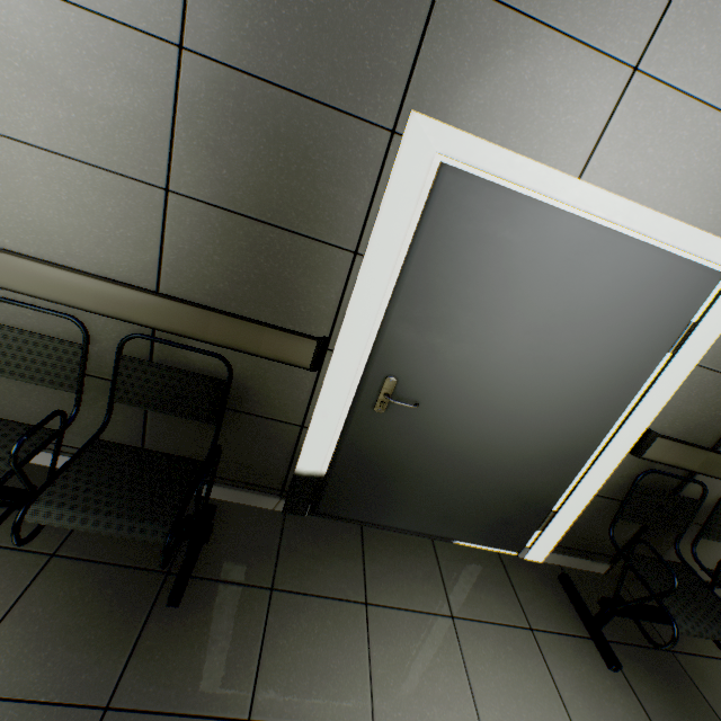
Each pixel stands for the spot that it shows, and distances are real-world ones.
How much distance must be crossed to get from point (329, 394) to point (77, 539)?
138 centimetres

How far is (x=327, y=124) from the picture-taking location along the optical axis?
4.63ft

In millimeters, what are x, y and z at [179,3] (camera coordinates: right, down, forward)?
(-624, -1230, 1243)

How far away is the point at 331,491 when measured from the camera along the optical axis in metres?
2.20

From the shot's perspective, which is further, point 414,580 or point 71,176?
point 414,580

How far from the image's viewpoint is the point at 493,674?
1.79 m

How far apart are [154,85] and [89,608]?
2.10 metres

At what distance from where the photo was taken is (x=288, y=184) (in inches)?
58.8

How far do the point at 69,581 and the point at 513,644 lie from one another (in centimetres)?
221

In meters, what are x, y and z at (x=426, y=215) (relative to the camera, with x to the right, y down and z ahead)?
(0.28, -0.63, 1.56)

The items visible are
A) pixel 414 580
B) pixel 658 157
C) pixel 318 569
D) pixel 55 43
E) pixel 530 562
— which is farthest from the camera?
pixel 530 562

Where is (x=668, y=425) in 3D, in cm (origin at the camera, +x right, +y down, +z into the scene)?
(182, 38, 212)

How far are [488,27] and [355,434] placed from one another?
1.84 m

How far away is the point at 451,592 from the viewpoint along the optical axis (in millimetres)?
2119

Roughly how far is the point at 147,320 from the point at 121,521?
849 millimetres

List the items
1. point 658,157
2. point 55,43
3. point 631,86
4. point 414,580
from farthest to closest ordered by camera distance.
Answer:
point 414,580 → point 658,157 → point 631,86 → point 55,43

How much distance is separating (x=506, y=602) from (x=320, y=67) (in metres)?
2.87

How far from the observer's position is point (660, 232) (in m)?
1.62

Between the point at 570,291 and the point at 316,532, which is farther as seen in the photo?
the point at 316,532

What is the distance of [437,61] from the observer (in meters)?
1.34

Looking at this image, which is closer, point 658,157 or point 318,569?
point 658,157

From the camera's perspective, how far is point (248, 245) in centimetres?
159

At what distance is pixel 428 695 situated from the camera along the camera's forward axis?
63.7 inches
